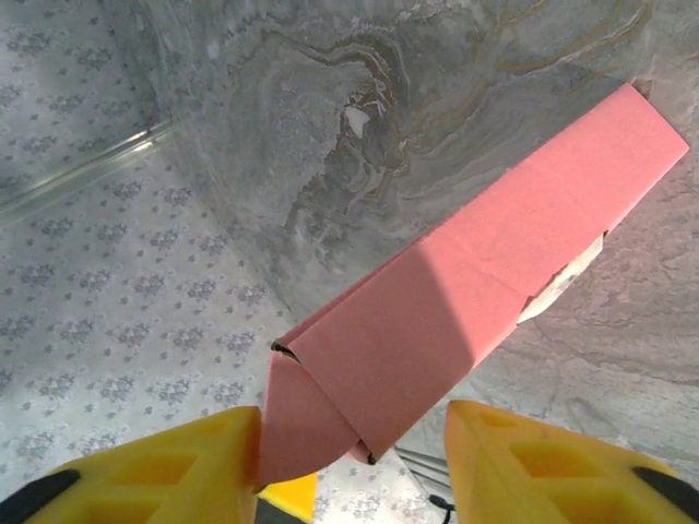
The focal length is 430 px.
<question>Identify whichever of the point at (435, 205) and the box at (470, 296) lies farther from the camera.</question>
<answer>The point at (435, 205).</answer>
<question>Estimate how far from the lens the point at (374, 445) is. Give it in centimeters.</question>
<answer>8.3 centimeters.</answer>
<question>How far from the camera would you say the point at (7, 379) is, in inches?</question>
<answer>25.5 inches.</answer>
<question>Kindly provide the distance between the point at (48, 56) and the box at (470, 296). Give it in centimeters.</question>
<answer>68.7 centimeters.</answer>
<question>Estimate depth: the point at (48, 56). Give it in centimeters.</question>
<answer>55.7 centimeters.</answer>
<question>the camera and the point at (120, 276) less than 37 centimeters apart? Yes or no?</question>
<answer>No.</answer>
